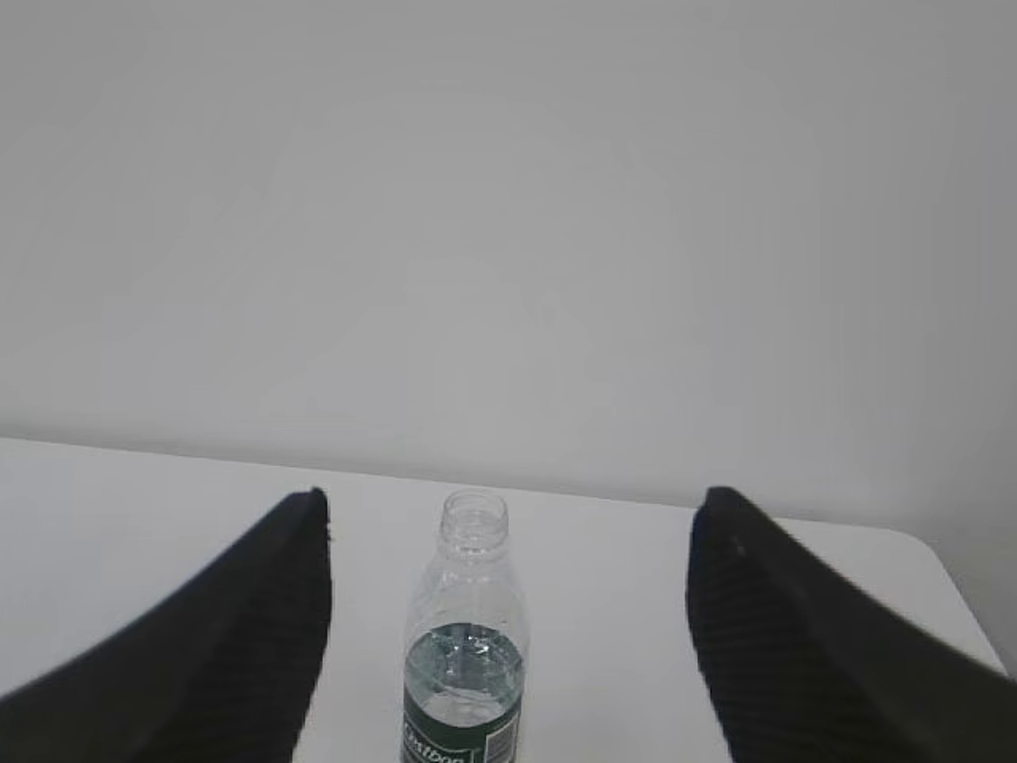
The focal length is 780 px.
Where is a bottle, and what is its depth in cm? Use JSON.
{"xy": [464, 636], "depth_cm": 33.7}
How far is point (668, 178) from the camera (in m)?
0.537
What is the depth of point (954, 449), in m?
0.610
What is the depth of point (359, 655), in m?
0.475
